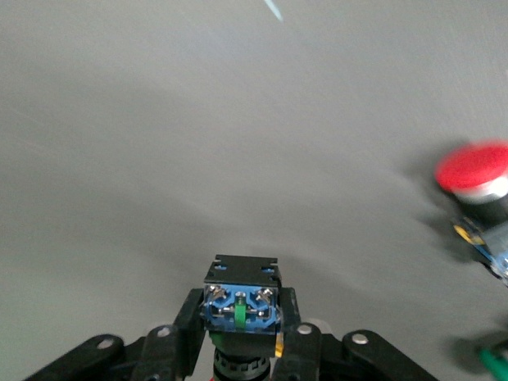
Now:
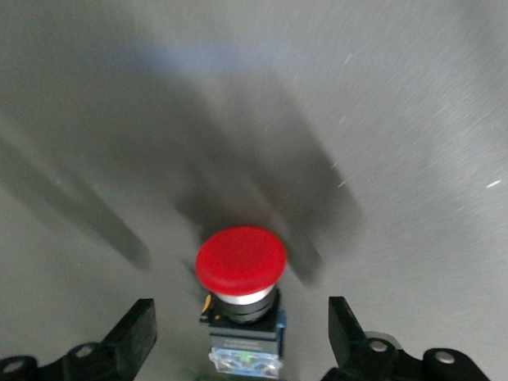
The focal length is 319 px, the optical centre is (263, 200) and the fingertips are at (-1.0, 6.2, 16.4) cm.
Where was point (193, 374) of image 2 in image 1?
[469, 342]
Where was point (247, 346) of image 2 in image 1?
out of view
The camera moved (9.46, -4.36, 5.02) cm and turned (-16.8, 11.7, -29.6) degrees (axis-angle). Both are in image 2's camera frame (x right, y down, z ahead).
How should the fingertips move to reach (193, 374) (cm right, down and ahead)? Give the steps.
In image 1: (469, 342)
Lens distortion: small
Without the rotation = (469, 342) rotated by (16.8, -11.7, 29.6) degrees = (317, 289)
Shift in x = 317 - 193 = 124 px
Pixels from centre = 317 - 263 = 54 px
Depth = (focal length × move right - pixels from centre × move ahead) / shift = (319 × 9.46 - 54 × 5.02) / 124 = (3017.74 - 271.08) / 124 = 2746.66 / 124 = 22.2 cm
Right of the camera = (x - centre x) × depth / focal length = (193 - 263) × 22.2 / 319 = -4.9 cm
Down from the camera = (y - centre y) × depth / focal length = (374 - 200) × 22.2 / 319 = 12.1 cm
Offset = (right, down, depth) - fingertips = (-4.9, 12.1, 22.2) - (-1.0, 6.2, 16.4) = (-3.9, 5.9, 5.8) cm
If I closed now, would that point be between the fingertips? no
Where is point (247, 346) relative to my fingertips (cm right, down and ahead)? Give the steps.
In image 1: out of view, so can't triangulate
Depth by eye ≈ 14.6 cm
Right of the camera = (x - centre x) × depth / focal length = (247 - 263) × 14.6 / 319 = -0.7 cm
Down from the camera = (y - centre y) × depth / focal length = (346 - 200) × 14.6 / 319 = 6.7 cm
Offset = (right, down, depth) - fingertips = (-0.7, 6.7, 14.6) - (-1.0, 6.2, 16.4) = (0.3, 0.5, -1.8) cm
If I closed now, would that point be between the fingertips? yes
